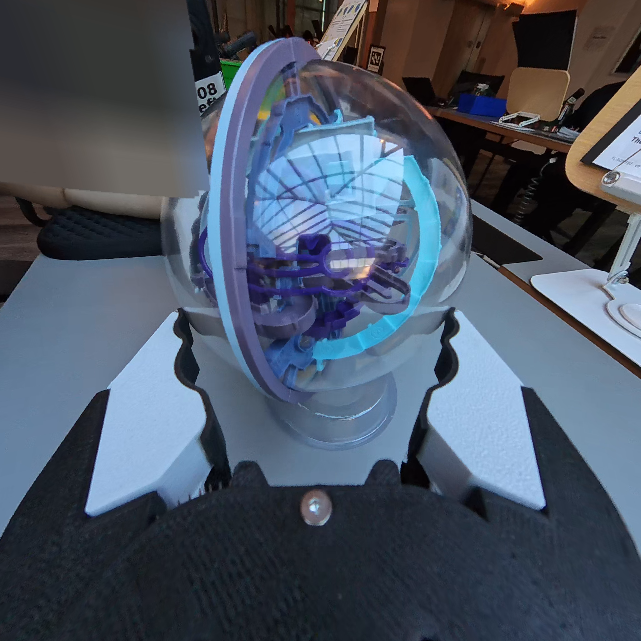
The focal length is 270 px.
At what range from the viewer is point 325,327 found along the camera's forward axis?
0.338 ft

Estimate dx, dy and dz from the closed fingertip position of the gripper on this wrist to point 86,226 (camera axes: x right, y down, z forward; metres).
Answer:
(-0.287, -0.102, 0.179)

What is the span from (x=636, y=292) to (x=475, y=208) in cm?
30.0

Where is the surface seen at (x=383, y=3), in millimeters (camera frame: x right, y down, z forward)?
(912, -4622, 3917)

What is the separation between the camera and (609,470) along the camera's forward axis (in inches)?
7.92

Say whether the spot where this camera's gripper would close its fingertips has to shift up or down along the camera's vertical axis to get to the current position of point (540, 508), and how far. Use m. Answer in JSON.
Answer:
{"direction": "down", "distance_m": 0.051}

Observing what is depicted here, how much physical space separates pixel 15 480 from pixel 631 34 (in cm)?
570.4

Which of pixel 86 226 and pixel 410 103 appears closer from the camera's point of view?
pixel 410 103

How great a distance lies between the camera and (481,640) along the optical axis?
3.7cm

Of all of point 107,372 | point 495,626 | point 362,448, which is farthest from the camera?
point 107,372

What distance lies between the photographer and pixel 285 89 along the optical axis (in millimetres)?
97

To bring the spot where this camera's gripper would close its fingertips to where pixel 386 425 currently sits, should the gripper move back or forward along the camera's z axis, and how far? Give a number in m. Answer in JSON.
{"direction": "forward", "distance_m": 0.056}

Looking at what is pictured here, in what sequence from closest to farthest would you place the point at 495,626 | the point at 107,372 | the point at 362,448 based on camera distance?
the point at 495,626 → the point at 362,448 → the point at 107,372

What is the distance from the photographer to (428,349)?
0.888ft

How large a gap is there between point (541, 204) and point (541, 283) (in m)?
1.829

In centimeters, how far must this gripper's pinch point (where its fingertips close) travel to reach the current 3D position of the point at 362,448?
11.9

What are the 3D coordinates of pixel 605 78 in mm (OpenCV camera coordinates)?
(3455, -2932, 3260)

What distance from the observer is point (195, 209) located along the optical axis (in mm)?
102

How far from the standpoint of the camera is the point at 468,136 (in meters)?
1.916

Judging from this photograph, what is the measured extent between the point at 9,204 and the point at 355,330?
2.828 m

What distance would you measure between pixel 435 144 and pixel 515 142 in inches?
85.95

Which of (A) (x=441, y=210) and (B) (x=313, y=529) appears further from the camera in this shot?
(A) (x=441, y=210)

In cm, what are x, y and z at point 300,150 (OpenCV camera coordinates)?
(-0.7, -6.0, 9.4)

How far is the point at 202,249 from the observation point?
0.101m

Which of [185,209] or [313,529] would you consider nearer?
[313,529]

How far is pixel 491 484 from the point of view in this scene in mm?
57
